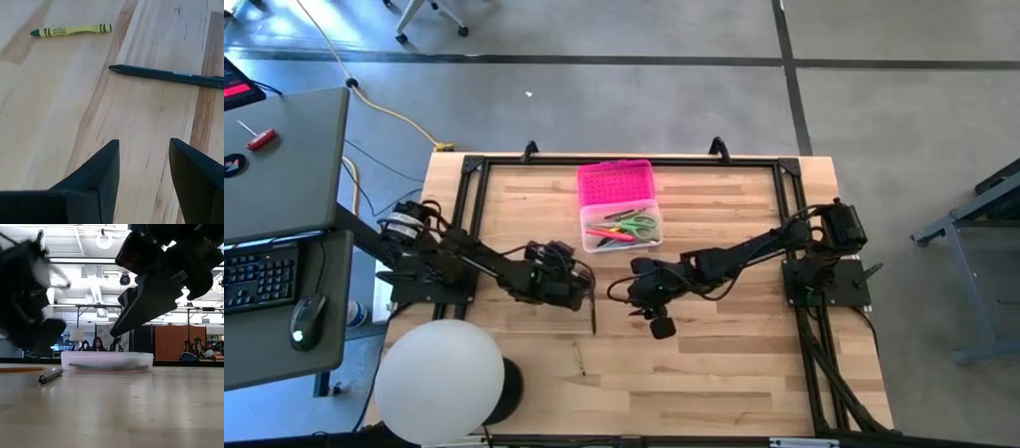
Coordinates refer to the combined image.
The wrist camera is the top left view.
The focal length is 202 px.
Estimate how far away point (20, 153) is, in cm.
17.5
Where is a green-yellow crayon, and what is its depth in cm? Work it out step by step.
Pixel: (71, 29)
Endpoints: (30, 33), (111, 28)
Size in the image = sqrt((111 - 30)^2 + (33 - 28)^2) = 81 px
Actual size ≈ 8.9 cm
Depth = focal length * actual size / size in the image = 202 * 8.9 / 81 = 22.2 cm
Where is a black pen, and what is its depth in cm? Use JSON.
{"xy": [183, 78], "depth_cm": 19.5}
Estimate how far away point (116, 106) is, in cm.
19.1
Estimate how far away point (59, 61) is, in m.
0.212
